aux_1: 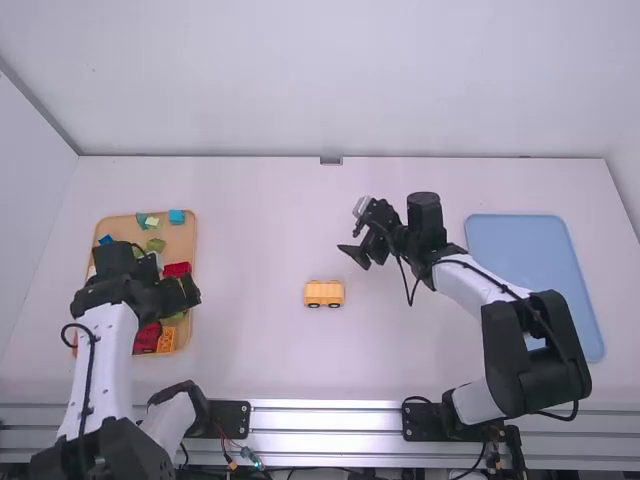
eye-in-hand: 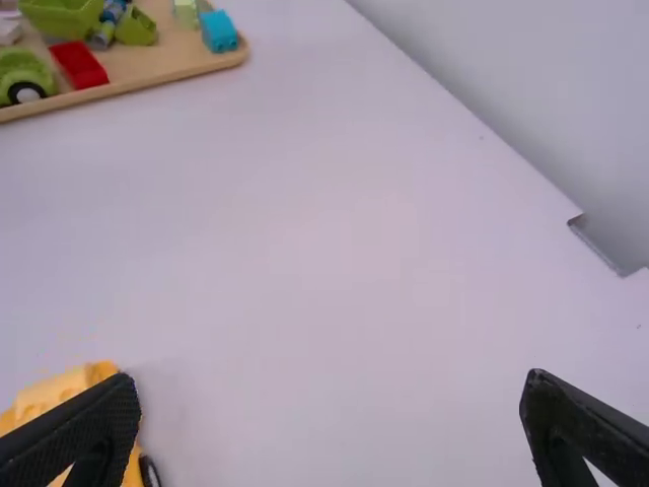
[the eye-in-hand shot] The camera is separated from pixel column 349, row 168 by 0.370 m.
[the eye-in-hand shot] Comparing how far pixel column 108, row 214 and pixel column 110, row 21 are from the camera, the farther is pixel column 110, row 21.
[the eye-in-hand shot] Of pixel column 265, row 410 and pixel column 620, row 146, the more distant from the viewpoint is pixel column 620, row 146.
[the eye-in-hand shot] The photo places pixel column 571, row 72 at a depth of 0.363 m.
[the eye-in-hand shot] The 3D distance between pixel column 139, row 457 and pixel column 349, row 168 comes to 0.273 m.
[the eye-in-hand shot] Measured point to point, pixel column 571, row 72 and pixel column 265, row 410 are 0.390 m apart.
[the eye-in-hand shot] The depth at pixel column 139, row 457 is 0.207 m.
